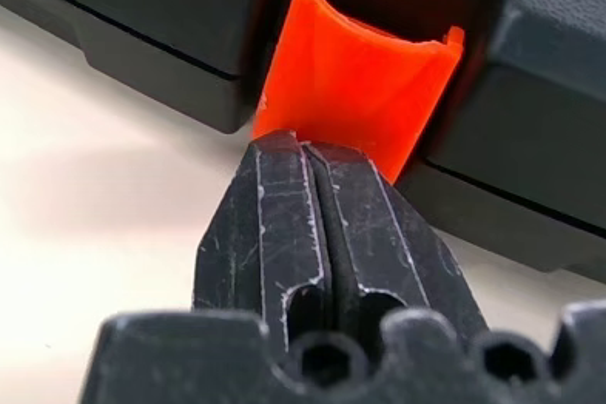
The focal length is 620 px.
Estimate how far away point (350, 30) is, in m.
0.09
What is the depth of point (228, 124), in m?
0.14
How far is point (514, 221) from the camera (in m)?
0.12
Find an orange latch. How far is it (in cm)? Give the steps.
Position in the image: (352, 85)
Opposite edges: (276, 51), (434, 104)
Span in the image = sqrt((434 - 276)^2 + (104 - 51)^2) = 167 px
Actual span: about 2.7 cm
Depth = focal length * actual span / span in the image = 620 * 2.7 / 167 = 10.0 cm
